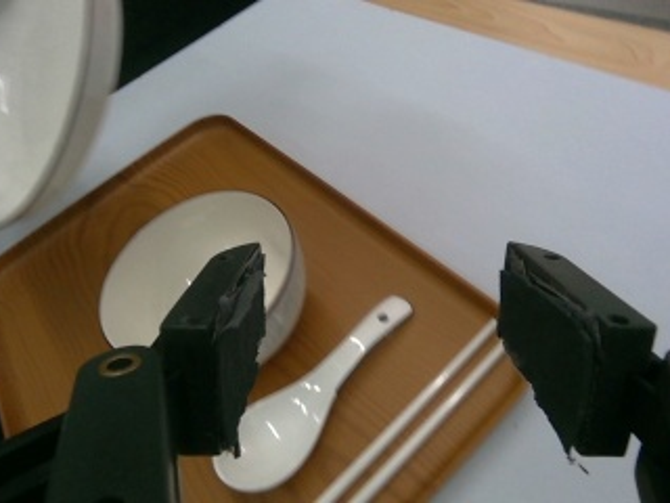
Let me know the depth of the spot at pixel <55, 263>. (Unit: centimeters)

The camera is 38.8 centimeters from the spot at pixel <55, 263>.

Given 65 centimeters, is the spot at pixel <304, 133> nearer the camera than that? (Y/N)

Y

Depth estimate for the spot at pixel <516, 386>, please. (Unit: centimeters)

I'd estimate 22.9 centimeters.

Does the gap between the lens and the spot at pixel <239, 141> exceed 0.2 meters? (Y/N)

Y

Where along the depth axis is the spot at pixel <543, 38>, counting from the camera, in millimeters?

433 millimeters from the camera.

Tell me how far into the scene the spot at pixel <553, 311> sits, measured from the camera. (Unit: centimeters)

8.1 centimeters.

